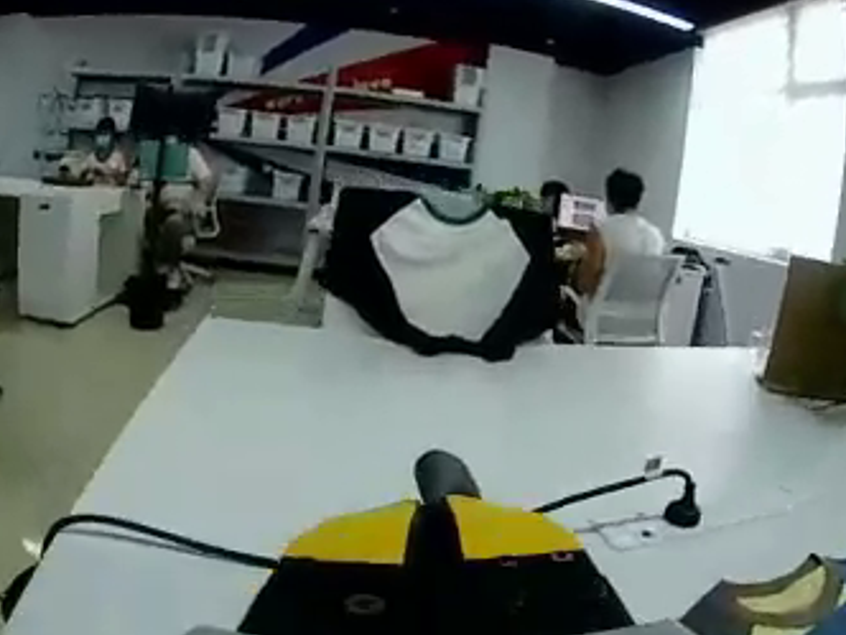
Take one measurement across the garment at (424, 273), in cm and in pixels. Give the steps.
True size ≈ 46.0 cm
Endpoints: (324, 258), (556, 294)
Size in the image = √((556 − 324)² + (294 − 258)²) = 235 px
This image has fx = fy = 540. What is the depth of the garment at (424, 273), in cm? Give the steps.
Distance from the camera = focal length × true size ÷ size in the image = 540 × 46.0 ÷ 235 = 105.7 cm
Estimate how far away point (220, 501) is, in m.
0.388
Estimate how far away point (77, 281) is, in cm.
263.6
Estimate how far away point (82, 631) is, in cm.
20.8
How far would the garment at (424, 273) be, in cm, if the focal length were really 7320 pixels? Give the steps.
Distance from the camera = focal length × true size ÷ size in the image = 7320 × 46.0 ÷ 235 = 1432.9 cm
